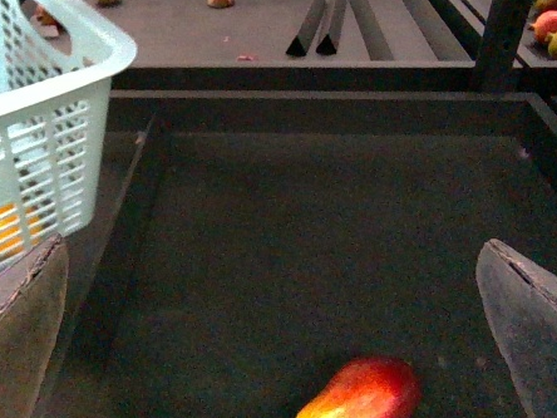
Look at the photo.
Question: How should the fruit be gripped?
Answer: Gently, to avoid bruising it.

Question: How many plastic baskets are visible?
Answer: There is one plastic basket visible.

Question: how far left-right is the spot at 358,401 relative to the hand
Tell me briefly.
Answer: Roughly 10 cm to the right for the spot at 358,401.

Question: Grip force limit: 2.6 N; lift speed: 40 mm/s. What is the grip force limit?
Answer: The grip force limit is 2.6 N.

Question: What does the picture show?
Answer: A gripper's view of a dark tray with a red and yellow fruit-like item near the bottom, a pale basket with holes at the left, and more items in the background.

